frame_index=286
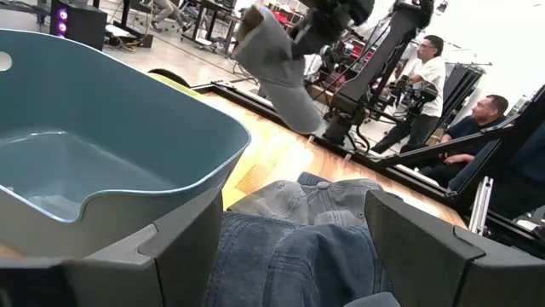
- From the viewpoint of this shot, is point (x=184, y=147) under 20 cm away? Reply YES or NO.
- NO.
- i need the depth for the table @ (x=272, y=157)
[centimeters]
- 56.8 cm.
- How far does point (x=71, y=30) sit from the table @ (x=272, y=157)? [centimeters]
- 339.1 cm.
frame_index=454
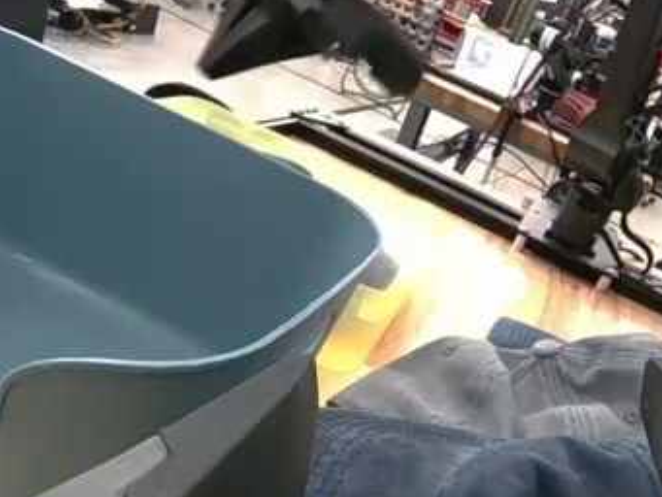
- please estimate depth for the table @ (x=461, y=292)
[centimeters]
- 56.5 cm.
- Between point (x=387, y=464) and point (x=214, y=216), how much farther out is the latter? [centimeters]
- 12.1 cm.
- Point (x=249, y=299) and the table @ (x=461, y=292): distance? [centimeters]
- 27.4 cm.
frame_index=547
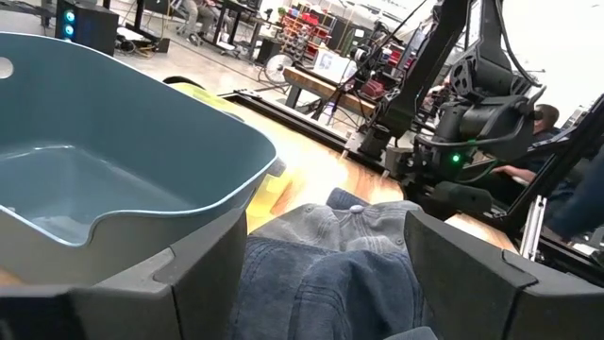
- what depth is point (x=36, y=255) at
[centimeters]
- 18.4 cm.
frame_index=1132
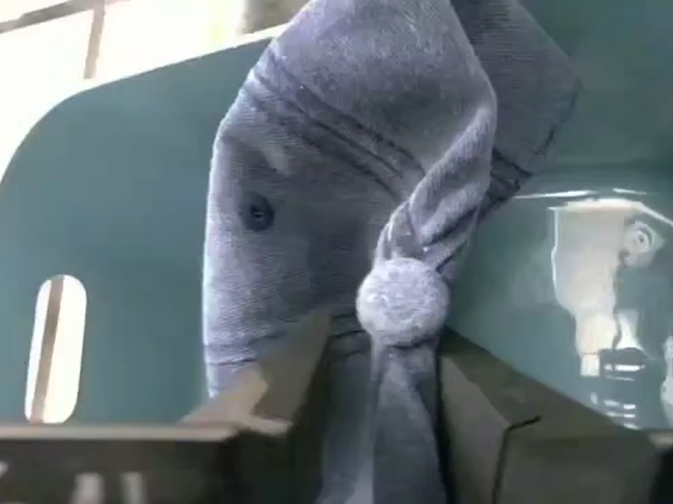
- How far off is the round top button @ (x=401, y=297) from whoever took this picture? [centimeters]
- 7.8 cm.
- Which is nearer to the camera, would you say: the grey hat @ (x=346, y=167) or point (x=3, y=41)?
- The grey hat @ (x=346, y=167).
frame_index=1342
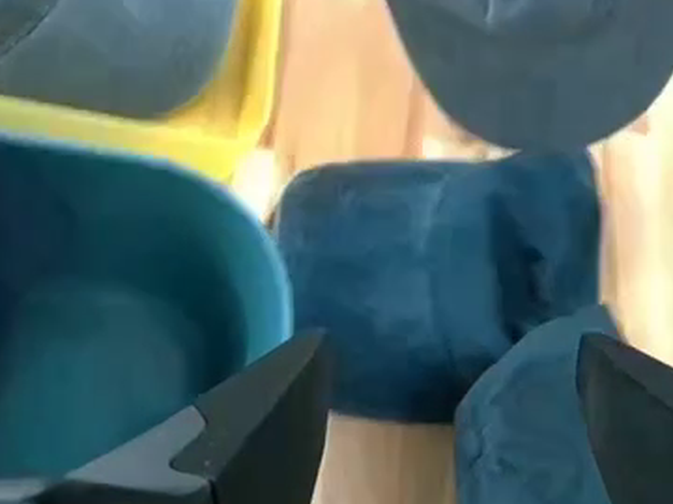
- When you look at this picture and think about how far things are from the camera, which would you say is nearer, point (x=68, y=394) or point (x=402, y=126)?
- Point (x=68, y=394).
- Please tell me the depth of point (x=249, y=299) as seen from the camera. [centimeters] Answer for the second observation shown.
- 34.4 cm.
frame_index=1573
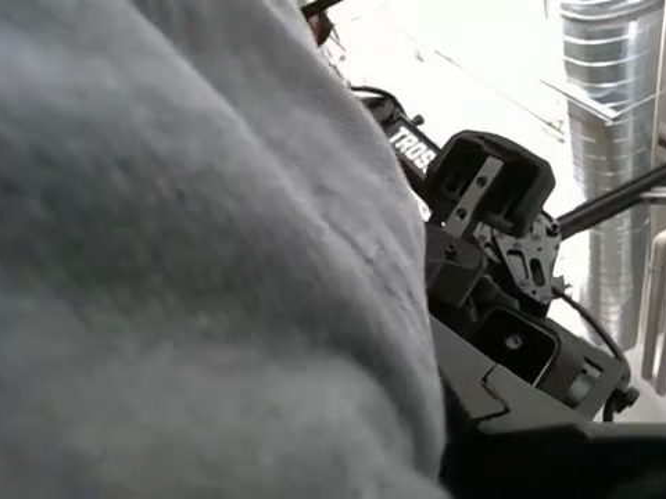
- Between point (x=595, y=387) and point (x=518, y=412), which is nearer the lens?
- Point (x=518, y=412).
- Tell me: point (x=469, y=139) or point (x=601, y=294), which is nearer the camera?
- Point (x=469, y=139).
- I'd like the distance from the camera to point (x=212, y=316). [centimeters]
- 5.1 cm.
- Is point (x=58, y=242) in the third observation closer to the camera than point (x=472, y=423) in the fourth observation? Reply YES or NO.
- NO.
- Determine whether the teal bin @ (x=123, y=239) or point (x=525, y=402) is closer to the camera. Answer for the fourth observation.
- Point (x=525, y=402).
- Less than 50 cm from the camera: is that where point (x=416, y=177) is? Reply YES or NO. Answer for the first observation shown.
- NO.
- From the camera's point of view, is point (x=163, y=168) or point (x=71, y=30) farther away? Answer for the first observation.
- Point (x=71, y=30).
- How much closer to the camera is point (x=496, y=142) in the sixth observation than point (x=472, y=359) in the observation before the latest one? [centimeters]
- 6.2 cm.
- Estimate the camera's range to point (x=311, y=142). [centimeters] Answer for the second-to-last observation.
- 35.1 cm.
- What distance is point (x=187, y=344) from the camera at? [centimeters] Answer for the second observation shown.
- 36.4 cm.
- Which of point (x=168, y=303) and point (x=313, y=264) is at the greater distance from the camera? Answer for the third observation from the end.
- Point (x=168, y=303).
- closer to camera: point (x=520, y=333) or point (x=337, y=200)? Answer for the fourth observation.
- Point (x=337, y=200).
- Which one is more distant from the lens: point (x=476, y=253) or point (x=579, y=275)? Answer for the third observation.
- Point (x=579, y=275).
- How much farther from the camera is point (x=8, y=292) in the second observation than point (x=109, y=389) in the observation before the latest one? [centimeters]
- 7.8 cm.
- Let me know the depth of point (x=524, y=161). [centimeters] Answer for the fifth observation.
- 31.4 cm.
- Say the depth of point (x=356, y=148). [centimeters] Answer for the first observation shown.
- 75.4 cm.
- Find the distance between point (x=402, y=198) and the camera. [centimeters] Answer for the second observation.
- 75.1 cm.
